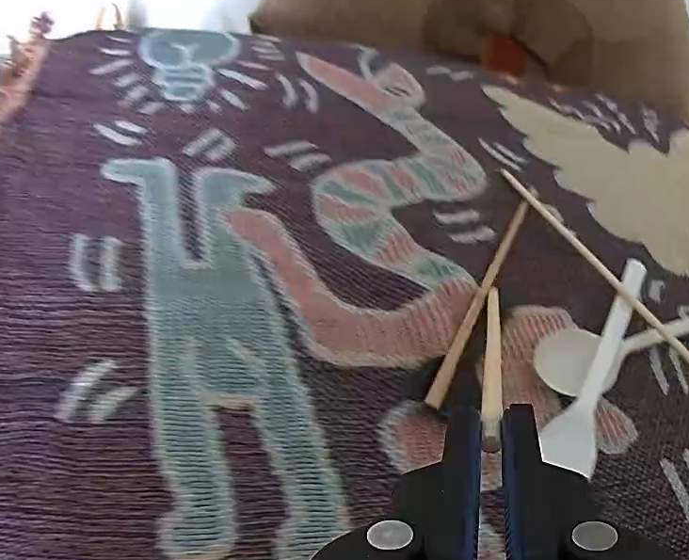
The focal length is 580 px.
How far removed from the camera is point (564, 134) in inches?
17.33

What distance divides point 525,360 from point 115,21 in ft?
4.43

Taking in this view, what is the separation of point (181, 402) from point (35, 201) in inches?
5.59

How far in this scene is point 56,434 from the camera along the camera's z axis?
0.20 metres

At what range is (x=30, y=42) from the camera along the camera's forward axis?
37.1 cm

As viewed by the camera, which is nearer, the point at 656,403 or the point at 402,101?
the point at 656,403

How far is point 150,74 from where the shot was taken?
1.229 ft

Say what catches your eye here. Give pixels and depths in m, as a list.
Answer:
- wooden chopstick (492, 361): 0.253 m

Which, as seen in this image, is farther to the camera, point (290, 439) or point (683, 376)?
point (683, 376)

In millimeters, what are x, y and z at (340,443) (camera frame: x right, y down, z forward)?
(-3, 63, 221)

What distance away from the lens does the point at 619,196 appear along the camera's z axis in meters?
0.39

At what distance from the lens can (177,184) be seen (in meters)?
0.30

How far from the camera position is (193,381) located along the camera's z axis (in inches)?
8.94

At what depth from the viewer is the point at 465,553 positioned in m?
0.07

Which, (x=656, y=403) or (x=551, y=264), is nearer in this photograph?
(x=656, y=403)

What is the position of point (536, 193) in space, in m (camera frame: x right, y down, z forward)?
(0.126, -0.058, 0.369)

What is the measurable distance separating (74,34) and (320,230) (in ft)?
0.91

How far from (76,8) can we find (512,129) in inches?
61.70
